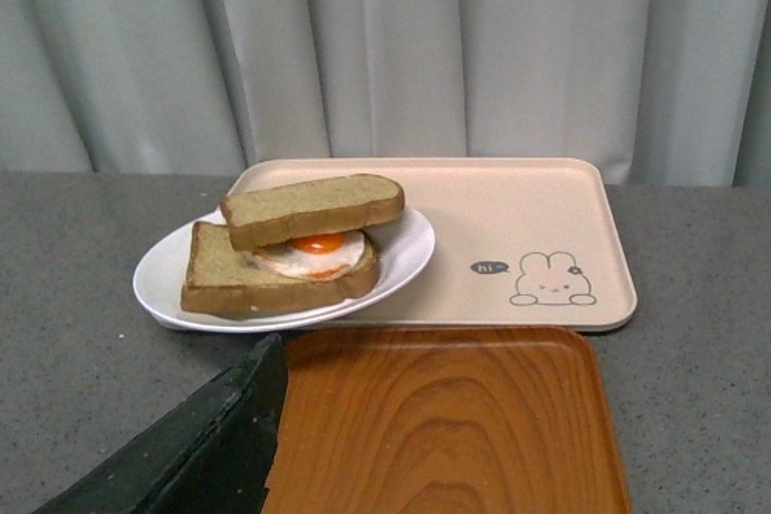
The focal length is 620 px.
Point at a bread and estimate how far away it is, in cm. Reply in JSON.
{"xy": [341, 203], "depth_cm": 46.8}
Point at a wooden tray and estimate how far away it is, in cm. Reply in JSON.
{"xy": [443, 451], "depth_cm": 36.9}
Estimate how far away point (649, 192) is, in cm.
64.3
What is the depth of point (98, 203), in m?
0.636
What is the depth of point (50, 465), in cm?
37.0
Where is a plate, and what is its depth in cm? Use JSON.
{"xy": [406, 242], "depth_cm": 52.8}
